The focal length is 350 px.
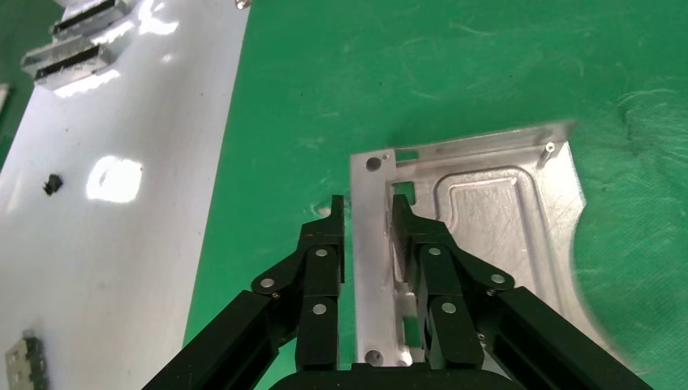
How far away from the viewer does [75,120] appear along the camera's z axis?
0.45 meters

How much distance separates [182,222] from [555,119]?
0.33 m

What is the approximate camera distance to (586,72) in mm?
194

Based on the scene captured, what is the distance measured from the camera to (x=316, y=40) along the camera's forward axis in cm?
25.1

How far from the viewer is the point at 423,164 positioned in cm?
19.8

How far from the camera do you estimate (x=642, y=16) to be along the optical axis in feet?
0.64

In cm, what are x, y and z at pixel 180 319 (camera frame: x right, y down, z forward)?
(-15.1, 11.1, 32.3)

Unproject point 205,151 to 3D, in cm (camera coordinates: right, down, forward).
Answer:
(-14.5, -5.0, 36.8)

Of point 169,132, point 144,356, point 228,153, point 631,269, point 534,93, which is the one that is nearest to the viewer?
point 631,269

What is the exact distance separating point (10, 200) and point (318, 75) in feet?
1.53

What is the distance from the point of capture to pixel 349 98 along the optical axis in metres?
0.23

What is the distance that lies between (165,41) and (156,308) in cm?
32.6

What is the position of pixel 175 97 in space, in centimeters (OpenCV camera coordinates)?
(-19.6, -11.7, 40.6)

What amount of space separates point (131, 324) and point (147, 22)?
1.267 ft

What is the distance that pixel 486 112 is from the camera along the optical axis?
0.20 m

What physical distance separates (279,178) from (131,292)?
235 millimetres

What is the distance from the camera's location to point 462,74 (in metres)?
0.21

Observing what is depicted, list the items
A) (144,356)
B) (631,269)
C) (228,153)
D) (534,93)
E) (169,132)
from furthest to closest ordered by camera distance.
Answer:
(169,132) > (144,356) > (228,153) > (534,93) > (631,269)

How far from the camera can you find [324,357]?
0.271 feet

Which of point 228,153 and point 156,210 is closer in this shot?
point 228,153

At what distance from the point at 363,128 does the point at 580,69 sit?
0.13 m

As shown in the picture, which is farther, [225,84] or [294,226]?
[225,84]

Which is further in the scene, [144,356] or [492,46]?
[144,356]
